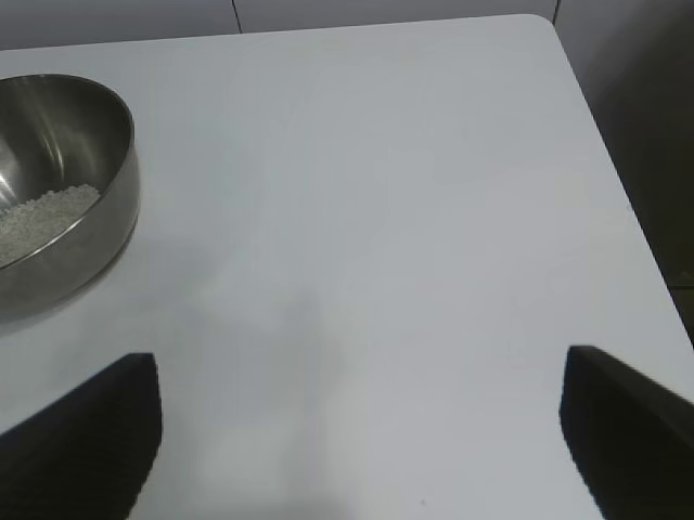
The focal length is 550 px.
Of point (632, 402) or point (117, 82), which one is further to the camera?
point (117, 82)

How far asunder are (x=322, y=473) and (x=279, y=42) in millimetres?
433

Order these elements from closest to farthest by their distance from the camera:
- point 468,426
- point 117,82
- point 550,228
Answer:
point 468,426, point 550,228, point 117,82

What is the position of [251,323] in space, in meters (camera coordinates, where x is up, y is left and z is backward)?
(-0.050, 0.065, -0.365)

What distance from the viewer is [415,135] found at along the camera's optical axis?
0.47m

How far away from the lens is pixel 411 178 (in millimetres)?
442

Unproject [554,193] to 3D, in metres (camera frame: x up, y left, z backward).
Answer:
(0.041, -0.154, -0.422)

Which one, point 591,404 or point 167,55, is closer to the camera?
point 591,404

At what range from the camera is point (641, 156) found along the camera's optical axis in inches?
30.09

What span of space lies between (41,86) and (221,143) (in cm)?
13.8

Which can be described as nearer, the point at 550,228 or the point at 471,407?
the point at 471,407

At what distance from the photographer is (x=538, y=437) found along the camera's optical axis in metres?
0.31

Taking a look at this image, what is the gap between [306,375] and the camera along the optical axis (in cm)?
34.0

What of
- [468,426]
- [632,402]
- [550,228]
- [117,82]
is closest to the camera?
[632,402]

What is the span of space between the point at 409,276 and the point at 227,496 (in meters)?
0.18

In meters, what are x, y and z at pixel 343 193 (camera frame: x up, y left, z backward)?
(0.043, 0.006, -0.436)

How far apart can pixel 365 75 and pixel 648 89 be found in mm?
383

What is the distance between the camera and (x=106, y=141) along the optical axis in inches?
16.86

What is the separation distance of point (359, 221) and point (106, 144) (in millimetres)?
202

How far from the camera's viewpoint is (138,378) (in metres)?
0.11

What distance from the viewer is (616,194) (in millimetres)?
417

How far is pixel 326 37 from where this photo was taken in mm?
575

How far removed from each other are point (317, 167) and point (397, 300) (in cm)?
14.5
